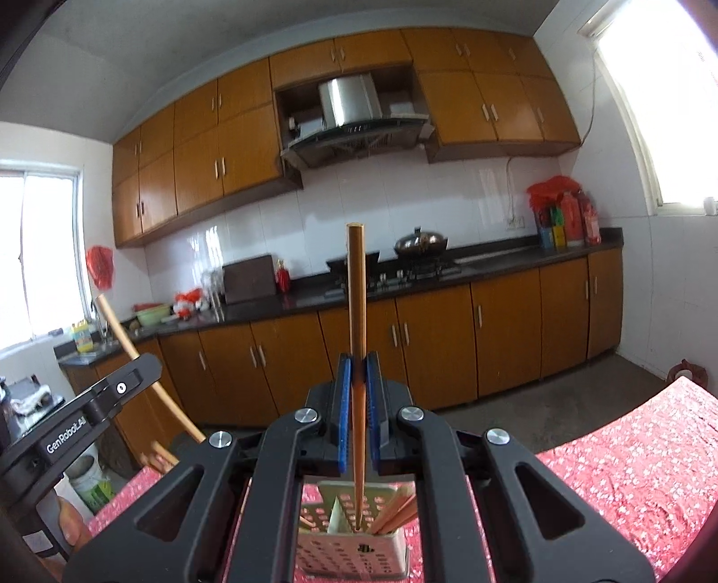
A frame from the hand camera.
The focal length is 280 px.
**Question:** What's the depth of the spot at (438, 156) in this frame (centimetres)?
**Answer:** 159.5 cm

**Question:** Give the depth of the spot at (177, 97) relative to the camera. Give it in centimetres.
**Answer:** 146.0 cm

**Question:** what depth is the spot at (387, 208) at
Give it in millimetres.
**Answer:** 1810 mm

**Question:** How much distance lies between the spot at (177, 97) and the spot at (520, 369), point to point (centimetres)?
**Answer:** 313.0 cm

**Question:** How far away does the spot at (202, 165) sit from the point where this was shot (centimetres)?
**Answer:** 147.5 cm

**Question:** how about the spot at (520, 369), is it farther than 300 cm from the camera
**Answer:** no

